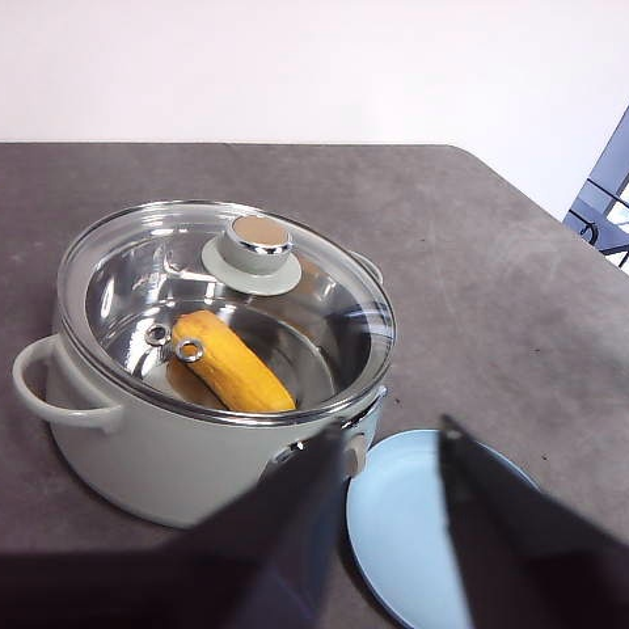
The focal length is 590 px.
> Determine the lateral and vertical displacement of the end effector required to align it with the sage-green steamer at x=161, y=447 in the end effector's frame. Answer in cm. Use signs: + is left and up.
[14.0, -13.0]
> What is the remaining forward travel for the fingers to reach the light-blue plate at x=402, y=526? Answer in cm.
28.0
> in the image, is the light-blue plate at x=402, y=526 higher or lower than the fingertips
Lower
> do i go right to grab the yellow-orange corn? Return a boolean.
False
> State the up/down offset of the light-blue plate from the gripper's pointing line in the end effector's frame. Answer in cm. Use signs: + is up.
-25.9
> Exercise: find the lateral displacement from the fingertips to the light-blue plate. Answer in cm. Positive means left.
-0.8
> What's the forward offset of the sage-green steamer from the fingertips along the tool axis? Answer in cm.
19.6
